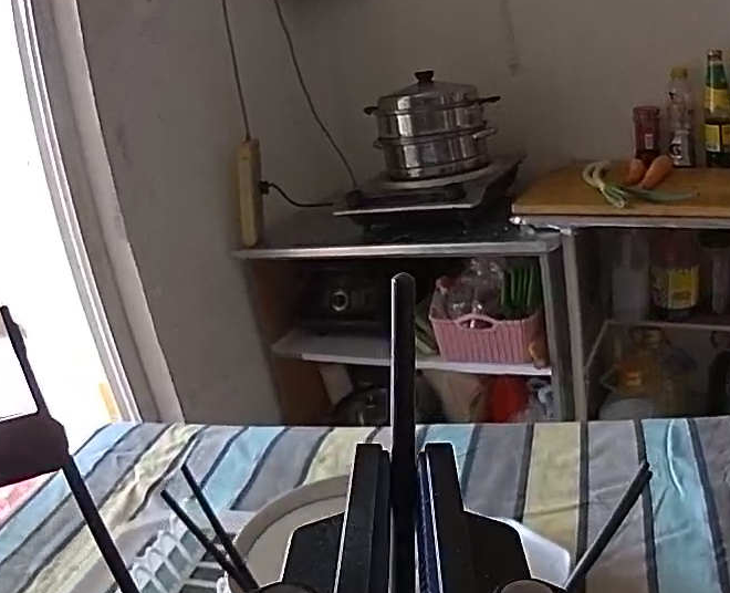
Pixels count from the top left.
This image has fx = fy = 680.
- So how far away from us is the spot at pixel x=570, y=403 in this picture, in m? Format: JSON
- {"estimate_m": 1.3}
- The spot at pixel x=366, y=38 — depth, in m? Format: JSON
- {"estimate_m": 1.7}
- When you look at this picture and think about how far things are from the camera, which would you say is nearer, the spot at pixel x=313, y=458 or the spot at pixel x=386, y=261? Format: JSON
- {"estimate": "spot at pixel x=313, y=458"}
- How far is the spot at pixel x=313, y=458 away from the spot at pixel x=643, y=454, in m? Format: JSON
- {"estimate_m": 0.3}
